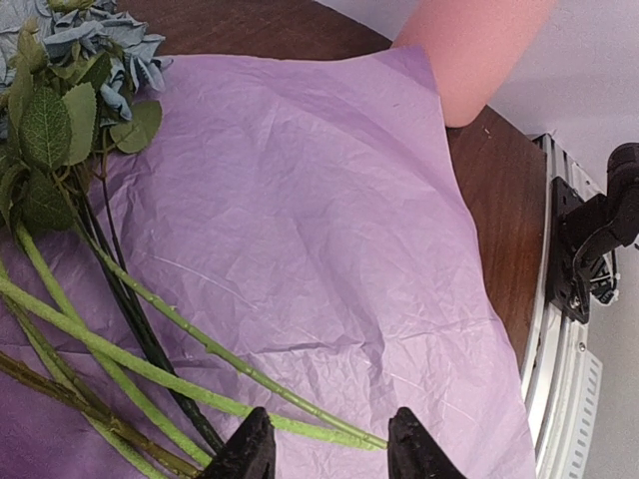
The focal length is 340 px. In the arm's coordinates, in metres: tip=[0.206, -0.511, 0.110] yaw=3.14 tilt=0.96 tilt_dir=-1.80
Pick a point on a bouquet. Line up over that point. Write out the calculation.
Bouquet: pixel (78, 59)
Going straight down, the gripper lands at: (287, 419)
Error right in the picture: about -0.165 m
Error up in the picture: about 0.180 m
Picture right, in the arm's axes = (cos(yaw), sin(yaw)) = (cos(3.14), sin(3.14)) = (-1.000, 0.002)
Picture up, in the arm's axes = (-sin(yaw), cos(yaw)) = (-0.002, -1.000)
Move = error right * picture right + error up * picture up = -0.165 * (-1.000, 0.002) + 0.180 * (-0.002, -1.000) = (0.165, -0.180) m
Target = tip + move = (0.206, -0.511) + (0.165, -0.180) = (0.371, -0.691) m
Distance to move = sqrt(0.165^2 + (-0.180)^2) = 0.244 m
Lined up to begin with (within 0.02 m)? 0.244 >= 0.02, so no
